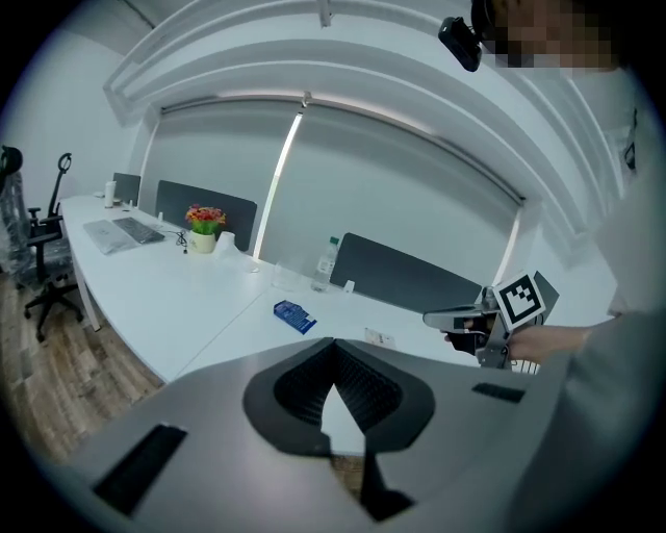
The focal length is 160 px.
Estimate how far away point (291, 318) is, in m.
0.397
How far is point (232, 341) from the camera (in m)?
0.265
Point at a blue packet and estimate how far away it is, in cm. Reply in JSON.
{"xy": [293, 315], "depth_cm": 40.9}
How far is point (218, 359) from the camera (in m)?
0.215
